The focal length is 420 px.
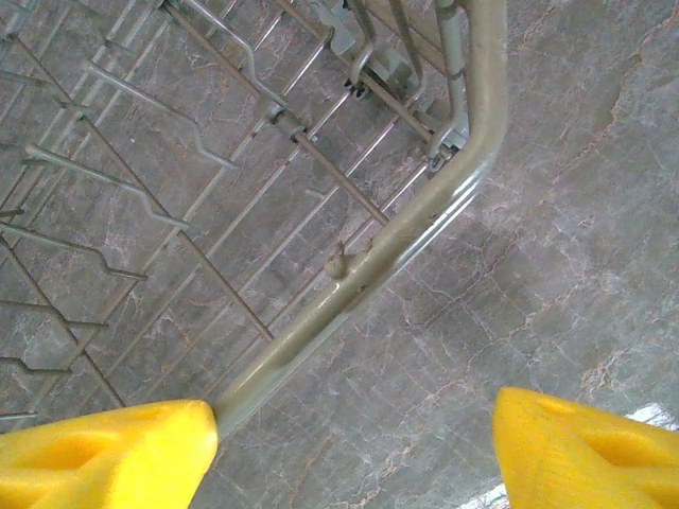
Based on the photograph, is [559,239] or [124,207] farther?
[124,207]

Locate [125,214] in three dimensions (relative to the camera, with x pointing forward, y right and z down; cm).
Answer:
(29.6, -15.6, -2.6)

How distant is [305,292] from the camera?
0.832 ft

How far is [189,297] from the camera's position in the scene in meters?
0.279

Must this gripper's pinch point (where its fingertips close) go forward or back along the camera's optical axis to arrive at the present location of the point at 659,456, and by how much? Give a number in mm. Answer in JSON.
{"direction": "back", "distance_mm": 28}

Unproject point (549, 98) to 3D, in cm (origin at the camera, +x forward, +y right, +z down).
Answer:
(21.1, 10.5, -7.8)

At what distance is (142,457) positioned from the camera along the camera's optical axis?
0.233 feet

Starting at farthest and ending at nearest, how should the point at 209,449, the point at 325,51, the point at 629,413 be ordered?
the point at 325,51 > the point at 629,413 > the point at 209,449

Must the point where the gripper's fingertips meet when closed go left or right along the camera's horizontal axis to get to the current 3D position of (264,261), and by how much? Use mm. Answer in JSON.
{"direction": "left", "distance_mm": 50}

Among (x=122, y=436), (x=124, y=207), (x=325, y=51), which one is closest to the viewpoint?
(x=122, y=436)

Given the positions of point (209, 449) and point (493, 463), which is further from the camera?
point (493, 463)

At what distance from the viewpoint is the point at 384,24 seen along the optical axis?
236 mm

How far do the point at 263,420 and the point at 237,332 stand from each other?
0.058 metres

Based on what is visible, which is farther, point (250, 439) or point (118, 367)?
point (118, 367)

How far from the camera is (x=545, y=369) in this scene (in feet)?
0.696

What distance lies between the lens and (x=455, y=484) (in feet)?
0.742

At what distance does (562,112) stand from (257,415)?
24.8 cm

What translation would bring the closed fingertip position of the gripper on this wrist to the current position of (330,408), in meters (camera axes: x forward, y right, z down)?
(0.155, -0.008, 0.060)

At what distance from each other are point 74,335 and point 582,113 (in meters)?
0.366

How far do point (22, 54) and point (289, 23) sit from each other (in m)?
0.233

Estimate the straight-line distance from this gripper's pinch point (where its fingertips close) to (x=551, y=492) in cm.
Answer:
4.3

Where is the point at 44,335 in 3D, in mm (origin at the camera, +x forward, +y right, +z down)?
(322, -235, 66)

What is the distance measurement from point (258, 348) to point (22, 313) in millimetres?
213

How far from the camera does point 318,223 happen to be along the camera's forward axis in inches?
9.85

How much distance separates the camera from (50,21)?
317mm

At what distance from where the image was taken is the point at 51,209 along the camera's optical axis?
318 millimetres

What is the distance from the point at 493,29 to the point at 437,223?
40mm
